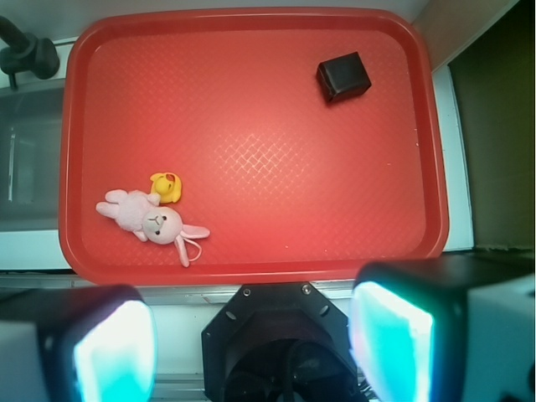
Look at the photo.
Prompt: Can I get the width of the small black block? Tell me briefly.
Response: roughly 5.2 cm

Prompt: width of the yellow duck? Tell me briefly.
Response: Around 3.0 cm, I'd say.

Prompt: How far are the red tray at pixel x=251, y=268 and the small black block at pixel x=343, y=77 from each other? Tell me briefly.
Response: Roughly 22.7 cm in a straight line.

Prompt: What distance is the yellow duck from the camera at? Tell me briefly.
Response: Depth: 27.2 cm.

